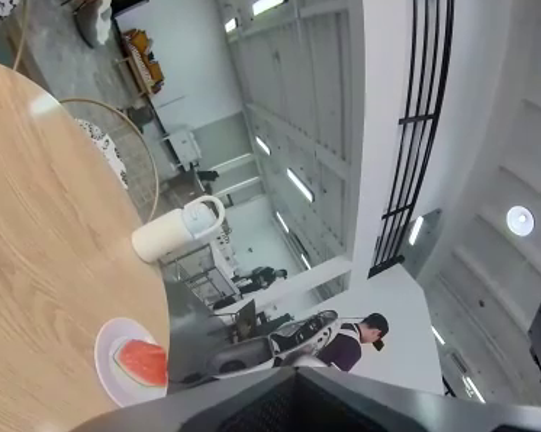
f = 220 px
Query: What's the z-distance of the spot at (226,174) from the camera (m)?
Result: 5.9 metres
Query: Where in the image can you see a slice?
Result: (142,360)
